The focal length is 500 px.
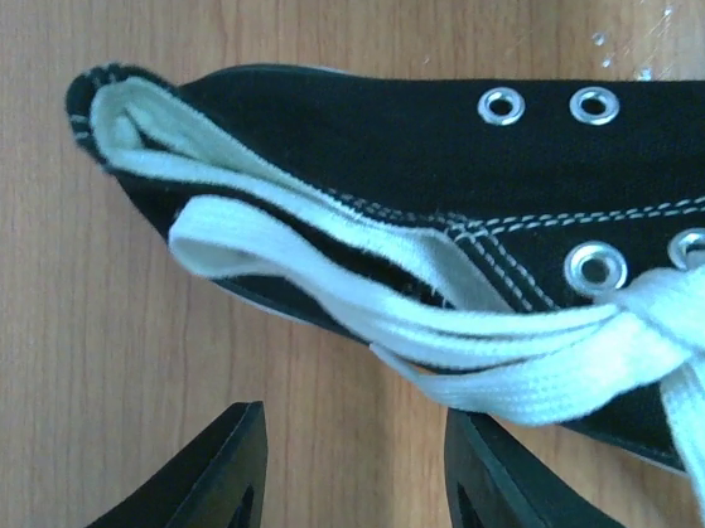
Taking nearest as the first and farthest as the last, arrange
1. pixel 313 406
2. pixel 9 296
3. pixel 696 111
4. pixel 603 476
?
pixel 696 111
pixel 603 476
pixel 313 406
pixel 9 296

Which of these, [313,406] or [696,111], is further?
[313,406]

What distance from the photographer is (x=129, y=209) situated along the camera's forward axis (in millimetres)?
163

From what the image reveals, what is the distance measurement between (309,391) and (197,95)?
8.6cm

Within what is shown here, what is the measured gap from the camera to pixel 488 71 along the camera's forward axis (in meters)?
0.134

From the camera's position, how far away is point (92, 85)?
0.084m

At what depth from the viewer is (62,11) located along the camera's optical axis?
0.567 feet

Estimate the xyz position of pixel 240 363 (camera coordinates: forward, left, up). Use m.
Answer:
(0.150, 0.034, -0.030)

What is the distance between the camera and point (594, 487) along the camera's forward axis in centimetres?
12.4

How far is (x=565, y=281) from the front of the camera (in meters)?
0.081

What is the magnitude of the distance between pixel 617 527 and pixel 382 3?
0.139 metres

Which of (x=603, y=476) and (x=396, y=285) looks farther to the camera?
(x=603, y=476)

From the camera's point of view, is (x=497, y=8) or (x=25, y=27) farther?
(x=25, y=27)

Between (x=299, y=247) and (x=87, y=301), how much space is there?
0.384ft

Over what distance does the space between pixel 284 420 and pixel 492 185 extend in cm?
9.3

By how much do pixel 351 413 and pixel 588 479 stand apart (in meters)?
0.063

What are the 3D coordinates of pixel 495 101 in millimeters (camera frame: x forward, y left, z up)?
(99, -29, 33)

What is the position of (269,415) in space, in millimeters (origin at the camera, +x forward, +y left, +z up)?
(147, 25, -45)

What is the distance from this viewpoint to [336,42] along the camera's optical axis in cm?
14.6

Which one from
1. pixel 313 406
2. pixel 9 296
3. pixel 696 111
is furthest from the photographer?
pixel 9 296

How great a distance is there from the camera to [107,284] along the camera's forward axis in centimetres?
16.4

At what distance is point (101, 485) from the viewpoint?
0.530 feet
